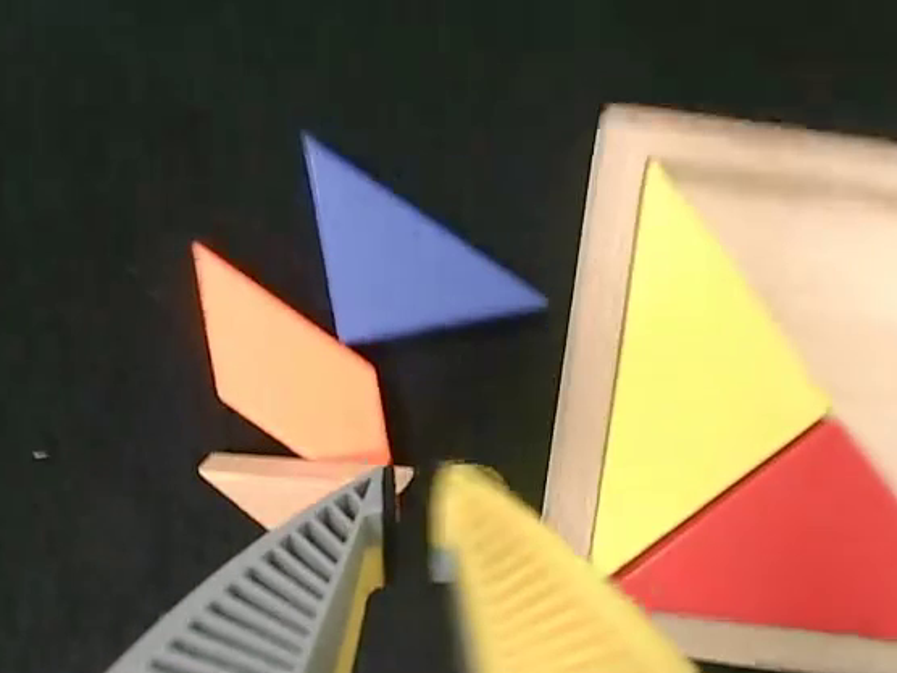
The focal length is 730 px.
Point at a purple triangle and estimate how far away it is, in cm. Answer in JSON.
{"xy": [404, 278], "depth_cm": 16.1}
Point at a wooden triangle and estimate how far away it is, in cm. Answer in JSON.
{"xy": [809, 544], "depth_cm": 16.3}
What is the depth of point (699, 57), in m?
0.17
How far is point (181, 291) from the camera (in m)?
0.17
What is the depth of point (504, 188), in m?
0.17
